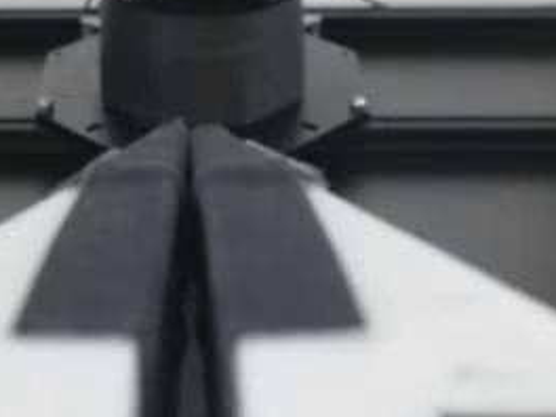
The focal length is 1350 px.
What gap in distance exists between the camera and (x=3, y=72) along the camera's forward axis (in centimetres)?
89.2

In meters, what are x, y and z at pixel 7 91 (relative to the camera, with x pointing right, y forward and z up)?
(-0.177, 0.869, 0.076)

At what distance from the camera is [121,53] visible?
0.766m

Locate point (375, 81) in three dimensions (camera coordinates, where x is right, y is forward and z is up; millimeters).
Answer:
(64, 882, 84)

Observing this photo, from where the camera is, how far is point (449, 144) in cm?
80.5

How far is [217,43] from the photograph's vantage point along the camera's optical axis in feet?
2.406

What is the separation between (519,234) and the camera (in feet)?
2.382

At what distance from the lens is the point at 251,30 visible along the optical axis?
2.414 ft

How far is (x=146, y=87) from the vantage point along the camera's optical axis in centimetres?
75.7

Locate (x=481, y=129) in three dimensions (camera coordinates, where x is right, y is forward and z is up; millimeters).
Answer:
(120, 802, 47)

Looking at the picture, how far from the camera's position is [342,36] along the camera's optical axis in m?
0.938

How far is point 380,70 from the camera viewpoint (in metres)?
0.895
